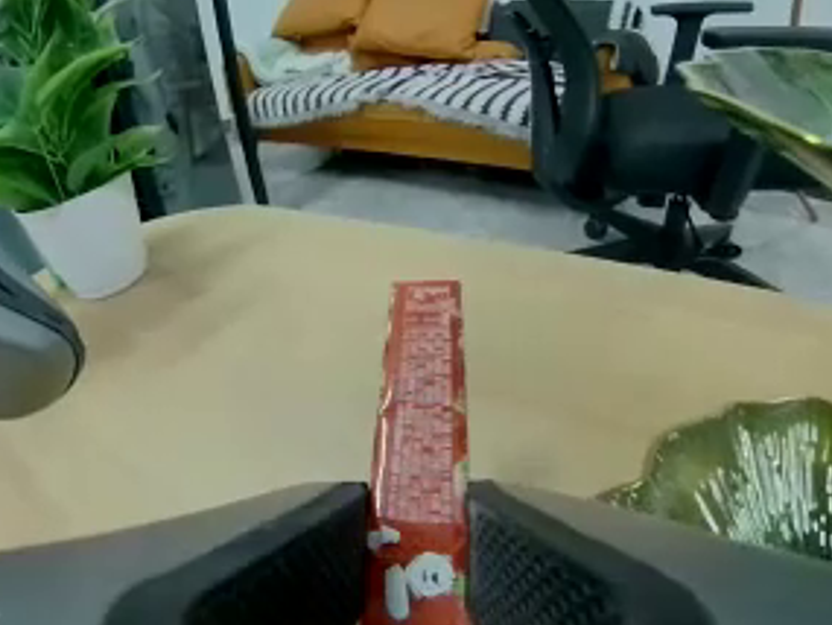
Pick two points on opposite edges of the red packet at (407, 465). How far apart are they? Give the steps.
Actual size ~ 2.6 cm
Opposite edges: (372, 465), (465, 465)
Size in the image = 465 - 372 = 93 px
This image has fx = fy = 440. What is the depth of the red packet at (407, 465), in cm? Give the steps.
Depth = focal length * actual size / size in the image = 440 * 2.6 / 93 = 12.3 cm
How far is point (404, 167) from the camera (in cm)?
184.3
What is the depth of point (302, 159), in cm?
210.0
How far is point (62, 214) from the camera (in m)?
0.292
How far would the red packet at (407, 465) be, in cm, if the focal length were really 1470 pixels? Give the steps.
Depth = focal length * actual size / size in the image = 1470 * 2.6 / 93 = 41.1 cm
